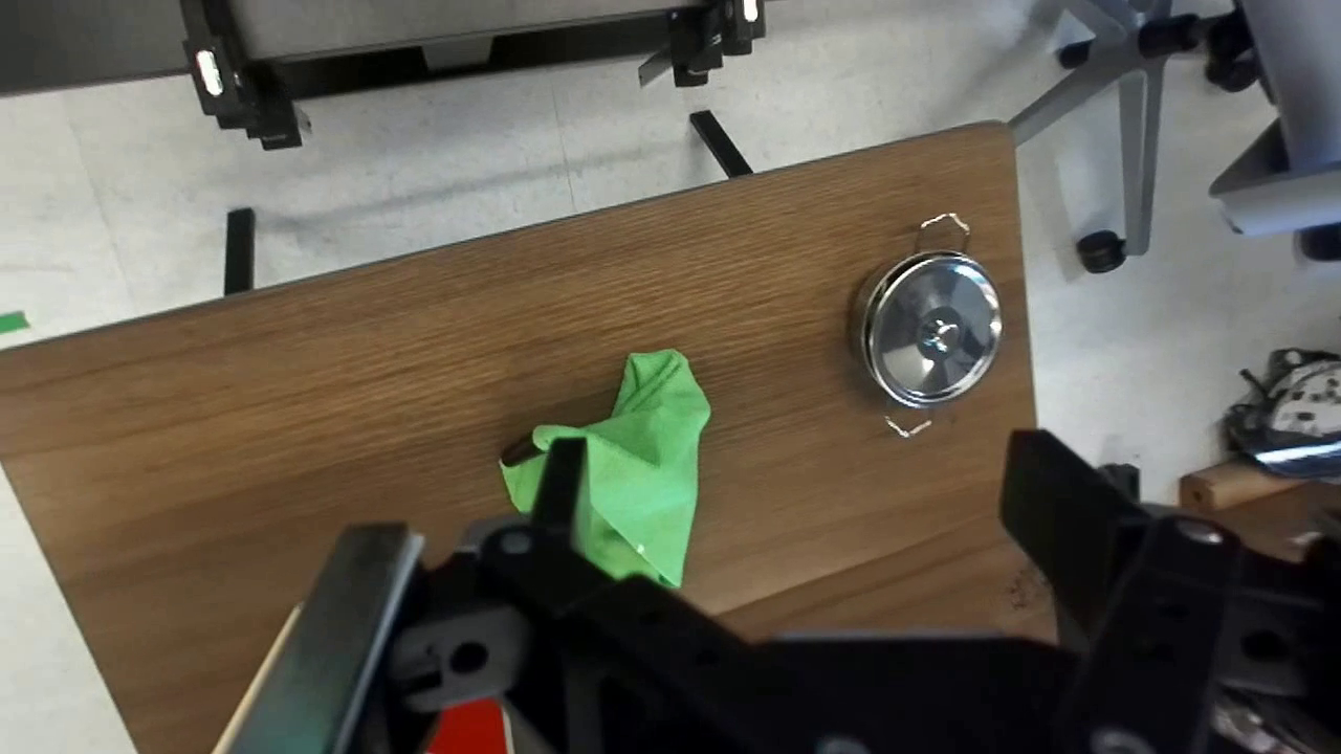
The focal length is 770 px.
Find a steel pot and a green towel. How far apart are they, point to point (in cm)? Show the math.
Steel pot: at (924, 328), depth ≈ 47.7 cm
Green towel: at (631, 532), depth ≈ 46.0 cm
Offset in the image plane ≈ 21.9 cm
Depth offset = 47.7 − 46.0 = 1.7 cm
Straight-line distance = √(offset in the image plane² + depth offset²) = √(21.9² + 1.7²) = 22.0 cm
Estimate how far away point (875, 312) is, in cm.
47.2
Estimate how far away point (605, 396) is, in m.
0.461
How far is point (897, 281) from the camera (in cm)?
46.9
